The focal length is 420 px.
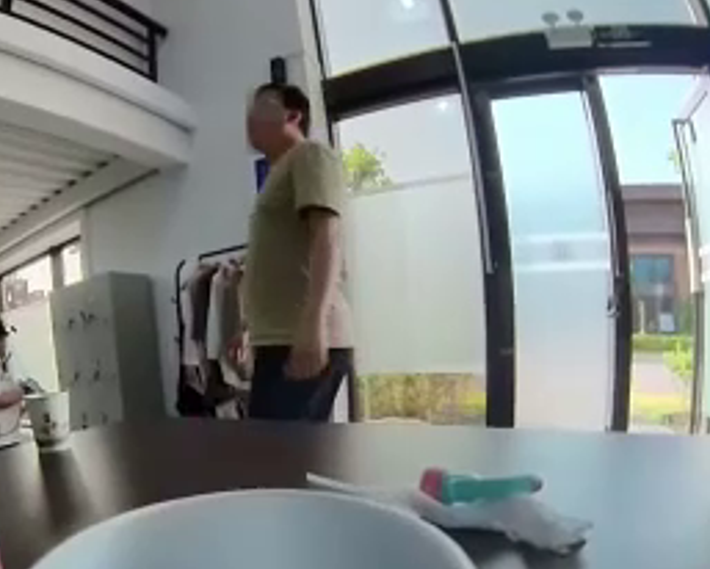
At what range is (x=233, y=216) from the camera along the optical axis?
2.91 m

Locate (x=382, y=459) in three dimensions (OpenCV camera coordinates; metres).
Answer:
(0.036, 0.185, 0.428)

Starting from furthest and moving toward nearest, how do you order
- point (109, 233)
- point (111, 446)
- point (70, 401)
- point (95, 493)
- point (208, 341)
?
point (109, 233) → point (70, 401) → point (208, 341) → point (111, 446) → point (95, 493)

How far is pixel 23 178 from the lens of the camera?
121.67 inches

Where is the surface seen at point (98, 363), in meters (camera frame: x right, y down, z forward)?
(-1.938, 0.513, 2.746)

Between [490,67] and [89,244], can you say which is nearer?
[490,67]

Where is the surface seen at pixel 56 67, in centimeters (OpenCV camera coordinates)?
(-160.1, -139.3, 204.9)

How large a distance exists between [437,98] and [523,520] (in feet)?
9.65

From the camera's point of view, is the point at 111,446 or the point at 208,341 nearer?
the point at 111,446

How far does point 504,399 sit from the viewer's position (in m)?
2.47

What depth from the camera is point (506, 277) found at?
2.55 meters

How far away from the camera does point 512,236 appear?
8.494 ft

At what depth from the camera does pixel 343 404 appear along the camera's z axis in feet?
8.88

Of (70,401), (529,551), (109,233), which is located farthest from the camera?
(109,233)

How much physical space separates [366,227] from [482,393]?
50.93 inches

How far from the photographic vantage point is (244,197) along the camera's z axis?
9.466 feet

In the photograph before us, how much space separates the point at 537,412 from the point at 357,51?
2658 millimetres

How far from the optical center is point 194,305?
247.3cm

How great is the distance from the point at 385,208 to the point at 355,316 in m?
0.73

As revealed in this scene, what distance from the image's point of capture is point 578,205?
248.3cm

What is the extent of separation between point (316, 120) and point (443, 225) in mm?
1060

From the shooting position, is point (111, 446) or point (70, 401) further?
point (70, 401)

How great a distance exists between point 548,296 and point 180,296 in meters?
2.27
